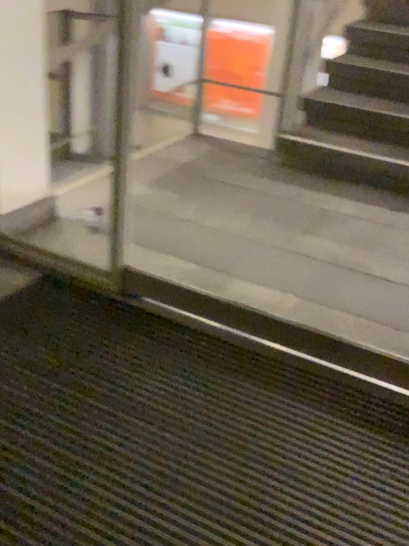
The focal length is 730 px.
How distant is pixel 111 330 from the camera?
98.7 inches

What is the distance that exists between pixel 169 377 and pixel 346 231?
1479 mm

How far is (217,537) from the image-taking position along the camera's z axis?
1736 millimetres

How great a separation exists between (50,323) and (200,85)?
237 cm

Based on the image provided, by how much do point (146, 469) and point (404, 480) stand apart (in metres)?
0.70

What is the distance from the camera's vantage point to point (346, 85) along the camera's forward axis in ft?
14.5

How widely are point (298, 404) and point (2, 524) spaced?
3.14 feet

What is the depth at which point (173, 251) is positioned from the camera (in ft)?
10.1

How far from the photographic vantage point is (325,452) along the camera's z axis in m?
2.05

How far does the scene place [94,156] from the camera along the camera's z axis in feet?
14.1

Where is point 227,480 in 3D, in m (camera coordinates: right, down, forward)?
(0.06, 0.55, 1.92)

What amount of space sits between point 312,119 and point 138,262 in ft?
6.08

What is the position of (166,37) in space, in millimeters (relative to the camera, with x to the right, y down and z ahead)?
(-226, -1377, 4326)

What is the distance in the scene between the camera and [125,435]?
2.03 m

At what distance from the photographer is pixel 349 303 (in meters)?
2.82

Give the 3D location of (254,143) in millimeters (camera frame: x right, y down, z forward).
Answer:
(299, -779, 4436)

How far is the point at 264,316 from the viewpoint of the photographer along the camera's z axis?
255 centimetres
